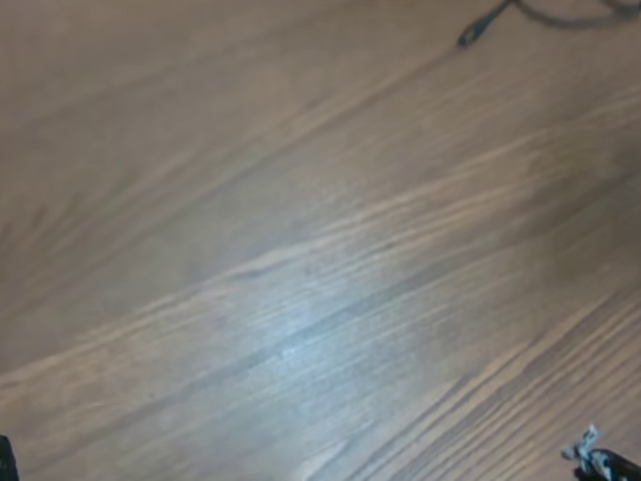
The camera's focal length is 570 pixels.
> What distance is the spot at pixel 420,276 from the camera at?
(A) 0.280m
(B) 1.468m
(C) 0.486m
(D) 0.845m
C
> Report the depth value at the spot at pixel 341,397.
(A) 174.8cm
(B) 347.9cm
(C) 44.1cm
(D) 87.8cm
C
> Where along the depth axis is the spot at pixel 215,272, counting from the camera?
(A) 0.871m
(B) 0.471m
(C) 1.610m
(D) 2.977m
B
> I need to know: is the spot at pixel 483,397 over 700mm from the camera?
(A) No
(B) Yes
A
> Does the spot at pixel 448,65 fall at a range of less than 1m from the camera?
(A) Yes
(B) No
A
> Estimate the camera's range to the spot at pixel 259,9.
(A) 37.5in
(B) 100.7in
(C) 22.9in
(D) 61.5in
C
